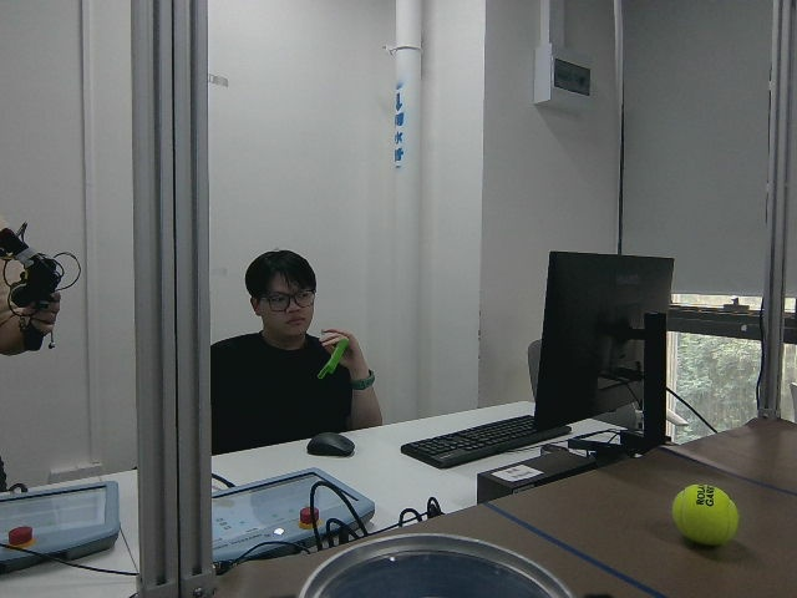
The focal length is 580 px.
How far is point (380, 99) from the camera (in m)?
2.88
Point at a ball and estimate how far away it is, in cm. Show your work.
Position in the image: (704, 511)
Edge pixels: (705, 485), (705, 545)
Apparent size = 545 − 485 = 60 px
Real size ≈ 6.6 cm
Distance = focal length × real size ÷ apparent size = 580 × 6.6 ÷ 60 = 63.8 cm
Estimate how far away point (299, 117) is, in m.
2.67
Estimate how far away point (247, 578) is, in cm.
58.9
